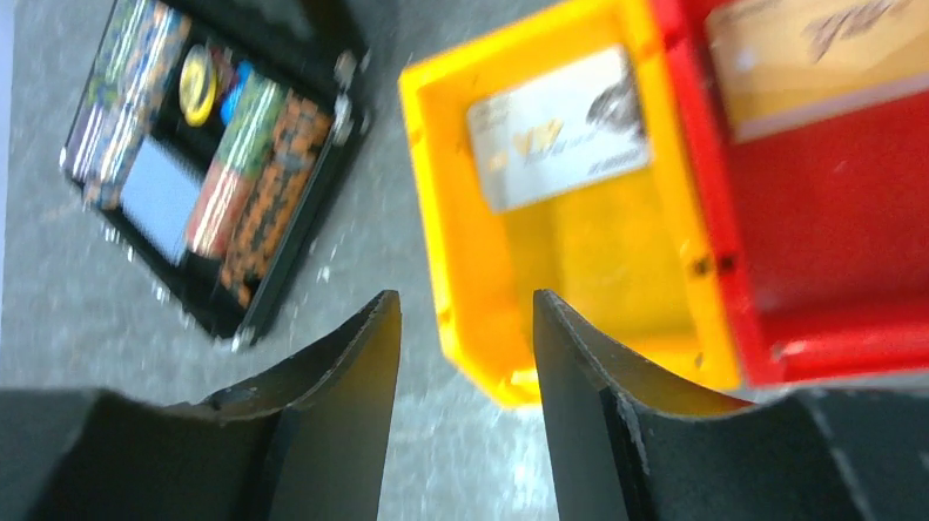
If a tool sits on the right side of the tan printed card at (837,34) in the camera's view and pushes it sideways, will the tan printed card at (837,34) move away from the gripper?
no
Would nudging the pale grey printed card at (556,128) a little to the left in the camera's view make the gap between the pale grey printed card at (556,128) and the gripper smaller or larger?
smaller
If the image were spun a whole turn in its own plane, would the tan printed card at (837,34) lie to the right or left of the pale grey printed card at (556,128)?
right
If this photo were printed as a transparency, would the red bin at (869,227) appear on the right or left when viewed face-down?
left
